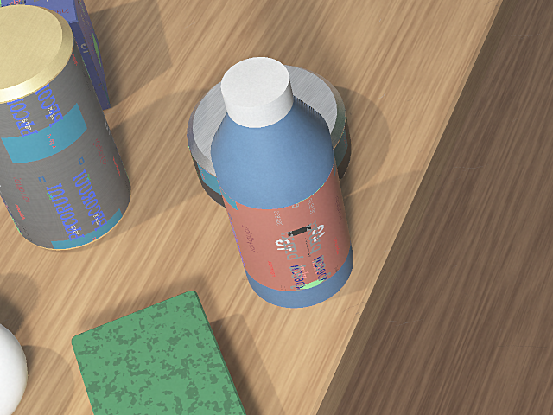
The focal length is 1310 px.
Q1. How far is the bottle located at (281, 188) to the spot at (65, 63)? Give it in centimeters.
A1. About 12.3 centimeters.

Q2. What is the distance between the camera and the can located at (54, 136)? Give it in centimeters.
A2. About 63.2 centimeters.

Q3. depth from camera for the bottle located at (281, 188)
Give it in centimeters.
A3. About 58.0 centimeters.

Q4. How far into the scene is the spot at (65, 63), counting from the camera? Give it in centimeters.
A4. About 61.6 centimeters.

Q5. Is the spot at (345, 150) at less than 46 centimeters from the camera? Return a boolean.
A5. False

